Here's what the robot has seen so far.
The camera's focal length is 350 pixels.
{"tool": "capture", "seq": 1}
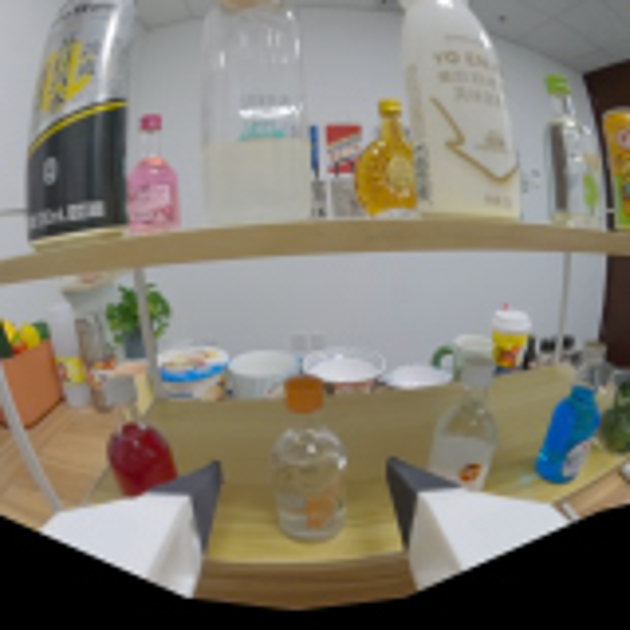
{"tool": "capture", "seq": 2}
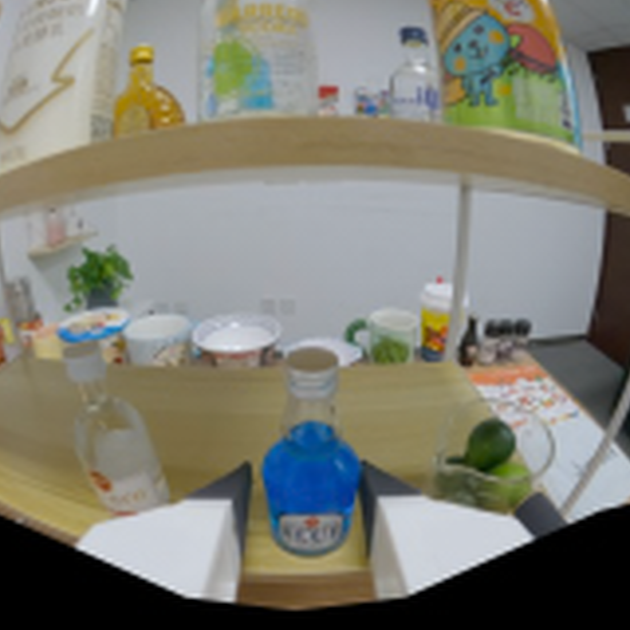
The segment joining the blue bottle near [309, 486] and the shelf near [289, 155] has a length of 4 in.
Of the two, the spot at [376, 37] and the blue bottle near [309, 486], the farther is the spot at [376, 37].
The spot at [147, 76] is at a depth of 6 in.
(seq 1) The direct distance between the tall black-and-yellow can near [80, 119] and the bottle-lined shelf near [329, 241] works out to 5 in.
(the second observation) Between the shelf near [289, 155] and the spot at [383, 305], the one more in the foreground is the shelf near [289, 155].
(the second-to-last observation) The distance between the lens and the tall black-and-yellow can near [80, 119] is 4 in.
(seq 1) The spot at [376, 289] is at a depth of 79 in.
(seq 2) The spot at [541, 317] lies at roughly 86 in from the camera.
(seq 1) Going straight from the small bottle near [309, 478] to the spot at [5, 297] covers 45 in.
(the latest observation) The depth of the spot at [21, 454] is 6 in.
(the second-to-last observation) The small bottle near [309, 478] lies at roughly 6 in from the camera.
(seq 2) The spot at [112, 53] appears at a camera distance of 3 in.
